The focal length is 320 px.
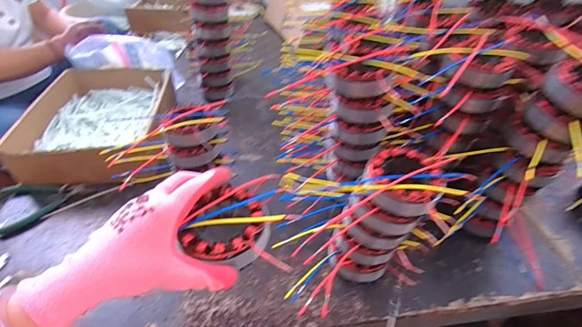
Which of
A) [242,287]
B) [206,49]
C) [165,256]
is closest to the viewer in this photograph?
[165,256]

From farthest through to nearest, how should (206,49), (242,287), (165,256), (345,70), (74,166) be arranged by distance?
1. (206,49)
2. (74,166)
3. (242,287)
4. (345,70)
5. (165,256)

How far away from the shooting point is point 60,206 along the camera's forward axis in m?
0.558

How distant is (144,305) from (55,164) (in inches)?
13.24

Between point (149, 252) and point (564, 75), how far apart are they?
0.499 metres

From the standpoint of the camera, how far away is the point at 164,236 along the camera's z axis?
269 millimetres

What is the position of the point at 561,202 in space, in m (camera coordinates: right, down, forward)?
(0.493, 0.072, 0.587)

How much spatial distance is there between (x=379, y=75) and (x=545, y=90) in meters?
0.214

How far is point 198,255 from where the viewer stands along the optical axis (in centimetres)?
29.0

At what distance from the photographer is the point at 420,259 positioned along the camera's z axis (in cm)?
50.3

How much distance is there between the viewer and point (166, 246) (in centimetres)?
26.9

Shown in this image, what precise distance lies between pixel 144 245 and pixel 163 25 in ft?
3.871

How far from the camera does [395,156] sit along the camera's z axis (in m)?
0.399

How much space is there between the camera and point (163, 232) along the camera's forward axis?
0.269m

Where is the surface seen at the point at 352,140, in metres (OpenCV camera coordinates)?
(0.091, -0.034, 0.476)

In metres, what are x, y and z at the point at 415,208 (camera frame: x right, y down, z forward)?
(0.143, 0.052, 0.370)

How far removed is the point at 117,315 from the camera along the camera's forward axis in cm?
42.6

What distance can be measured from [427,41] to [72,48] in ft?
2.449

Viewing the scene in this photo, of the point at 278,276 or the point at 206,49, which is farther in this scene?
the point at 206,49

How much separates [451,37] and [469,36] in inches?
1.05

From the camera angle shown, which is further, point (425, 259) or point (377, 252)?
point (425, 259)

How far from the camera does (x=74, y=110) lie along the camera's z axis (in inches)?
28.27

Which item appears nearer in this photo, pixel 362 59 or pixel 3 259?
pixel 362 59
